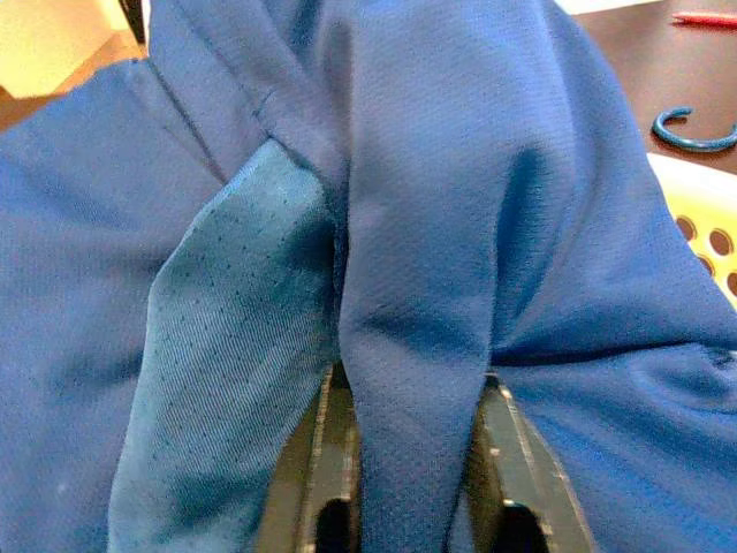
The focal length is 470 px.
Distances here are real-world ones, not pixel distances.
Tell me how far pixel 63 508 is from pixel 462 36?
120 mm

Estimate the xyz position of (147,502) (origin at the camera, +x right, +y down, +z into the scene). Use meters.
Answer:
(-0.043, 0.043, 0.090)

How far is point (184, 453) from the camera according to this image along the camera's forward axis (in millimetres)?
91

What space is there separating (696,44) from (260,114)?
19.61 inches

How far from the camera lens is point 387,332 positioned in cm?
8.2

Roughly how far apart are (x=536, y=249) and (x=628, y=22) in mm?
533

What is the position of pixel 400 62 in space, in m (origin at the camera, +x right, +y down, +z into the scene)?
(0.005, -0.037, 0.082)

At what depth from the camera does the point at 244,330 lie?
0.318ft

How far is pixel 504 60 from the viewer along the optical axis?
0.275ft

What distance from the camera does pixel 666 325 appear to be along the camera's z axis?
0.104 metres

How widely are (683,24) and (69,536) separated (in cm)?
61.1

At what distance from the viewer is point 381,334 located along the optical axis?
0.083 m

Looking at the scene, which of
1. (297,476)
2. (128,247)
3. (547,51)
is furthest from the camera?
(128,247)

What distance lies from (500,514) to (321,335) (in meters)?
0.050

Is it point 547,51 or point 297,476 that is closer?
point 297,476

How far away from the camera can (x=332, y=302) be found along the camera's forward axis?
10.3cm

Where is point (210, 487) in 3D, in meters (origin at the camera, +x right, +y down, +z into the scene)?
(-0.031, 0.041, 0.092)

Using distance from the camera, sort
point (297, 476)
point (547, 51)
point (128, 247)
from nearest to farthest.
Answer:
point (297, 476) < point (547, 51) < point (128, 247)

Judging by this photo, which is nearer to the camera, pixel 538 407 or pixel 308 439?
pixel 308 439

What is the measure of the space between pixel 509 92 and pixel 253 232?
5.5 cm

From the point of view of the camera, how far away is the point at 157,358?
0.309ft

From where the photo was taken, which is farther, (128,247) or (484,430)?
(128,247)

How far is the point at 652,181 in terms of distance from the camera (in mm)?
106
